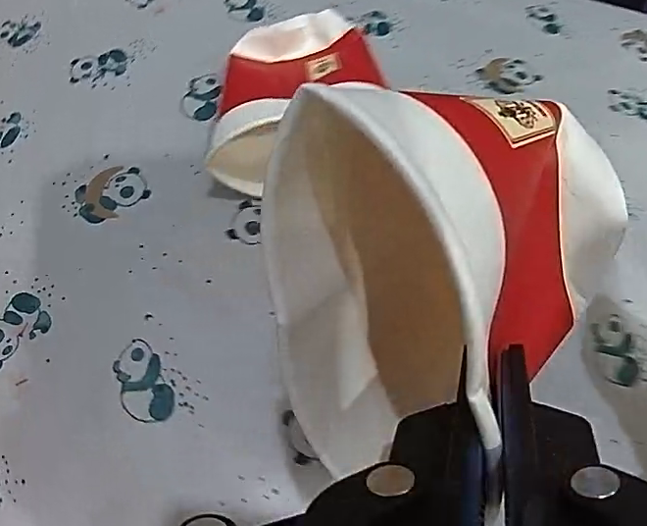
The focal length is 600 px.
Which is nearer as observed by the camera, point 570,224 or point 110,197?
point 570,224

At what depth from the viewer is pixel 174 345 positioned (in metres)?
0.227

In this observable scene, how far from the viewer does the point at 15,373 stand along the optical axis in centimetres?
21.8

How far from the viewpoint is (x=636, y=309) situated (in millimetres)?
238

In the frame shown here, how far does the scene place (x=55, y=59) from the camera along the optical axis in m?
0.314

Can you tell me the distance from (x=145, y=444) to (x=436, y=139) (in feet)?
0.540

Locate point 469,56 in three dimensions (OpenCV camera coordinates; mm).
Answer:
(79, -117, 320)

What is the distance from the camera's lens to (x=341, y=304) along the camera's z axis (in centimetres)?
13.0

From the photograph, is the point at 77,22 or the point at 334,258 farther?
the point at 77,22

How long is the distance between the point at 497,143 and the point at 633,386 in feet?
0.540

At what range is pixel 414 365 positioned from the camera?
5.13 inches

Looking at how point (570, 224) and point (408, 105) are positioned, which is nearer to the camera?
point (408, 105)

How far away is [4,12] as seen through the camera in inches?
13.42

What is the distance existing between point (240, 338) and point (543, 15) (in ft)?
0.918

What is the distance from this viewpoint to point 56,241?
0.250 m

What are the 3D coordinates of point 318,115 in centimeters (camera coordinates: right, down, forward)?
(-0.1, -2.6, 10.5)

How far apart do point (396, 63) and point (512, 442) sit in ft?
0.869

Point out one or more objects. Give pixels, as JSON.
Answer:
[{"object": "crushed paper cup", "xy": [434, 246]}]
